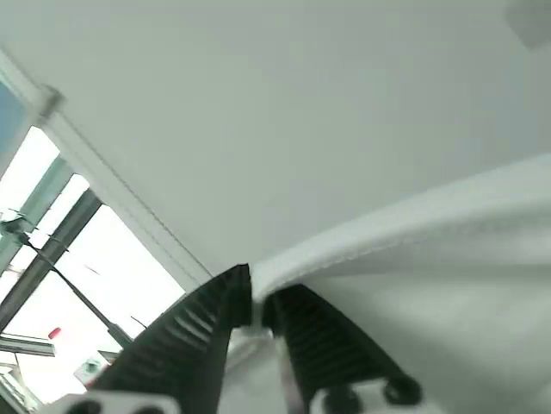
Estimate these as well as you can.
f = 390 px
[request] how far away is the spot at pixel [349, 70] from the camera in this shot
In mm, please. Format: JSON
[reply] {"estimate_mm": 433}
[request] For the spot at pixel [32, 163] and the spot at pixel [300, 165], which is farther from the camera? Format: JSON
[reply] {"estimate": "spot at pixel [32, 163]"}
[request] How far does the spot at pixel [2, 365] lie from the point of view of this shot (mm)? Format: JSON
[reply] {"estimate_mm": 2544}
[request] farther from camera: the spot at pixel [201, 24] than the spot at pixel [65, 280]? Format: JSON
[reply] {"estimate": false}
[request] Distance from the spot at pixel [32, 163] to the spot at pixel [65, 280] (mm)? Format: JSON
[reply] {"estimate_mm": 732}
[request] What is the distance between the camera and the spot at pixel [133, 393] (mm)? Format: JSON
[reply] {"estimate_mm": 78}
